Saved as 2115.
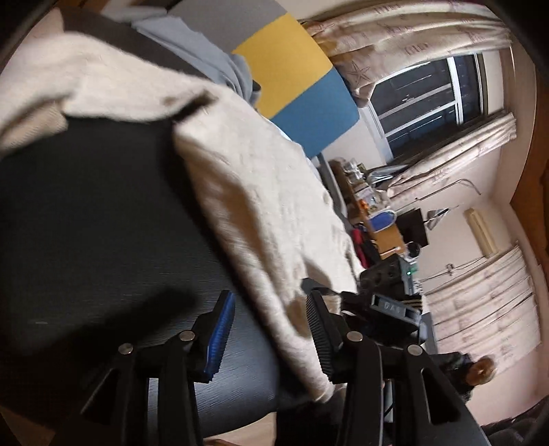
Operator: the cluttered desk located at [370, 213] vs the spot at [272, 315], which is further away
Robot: cluttered desk located at [370, 213]
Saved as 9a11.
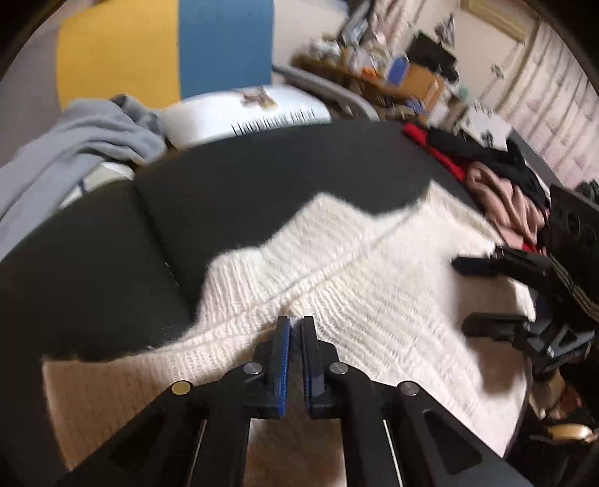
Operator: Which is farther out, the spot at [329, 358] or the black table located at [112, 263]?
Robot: black table located at [112, 263]
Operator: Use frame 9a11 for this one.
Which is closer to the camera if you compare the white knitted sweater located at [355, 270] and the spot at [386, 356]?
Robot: spot at [386, 356]
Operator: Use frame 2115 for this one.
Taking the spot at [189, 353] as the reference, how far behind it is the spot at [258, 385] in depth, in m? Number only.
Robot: 0.079
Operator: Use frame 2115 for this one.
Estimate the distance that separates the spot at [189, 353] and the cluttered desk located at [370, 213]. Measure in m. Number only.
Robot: 1.791
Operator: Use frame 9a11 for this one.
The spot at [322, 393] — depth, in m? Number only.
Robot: 0.070
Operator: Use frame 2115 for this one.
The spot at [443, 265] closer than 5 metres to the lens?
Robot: yes
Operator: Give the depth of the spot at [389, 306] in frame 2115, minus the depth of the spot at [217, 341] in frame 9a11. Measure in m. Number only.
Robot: 0.066
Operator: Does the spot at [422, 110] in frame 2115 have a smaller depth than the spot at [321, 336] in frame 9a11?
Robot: no
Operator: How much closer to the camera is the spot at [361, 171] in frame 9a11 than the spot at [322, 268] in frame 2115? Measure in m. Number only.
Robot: 0.064
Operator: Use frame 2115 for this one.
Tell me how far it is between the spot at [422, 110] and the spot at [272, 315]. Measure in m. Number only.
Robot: 1.943
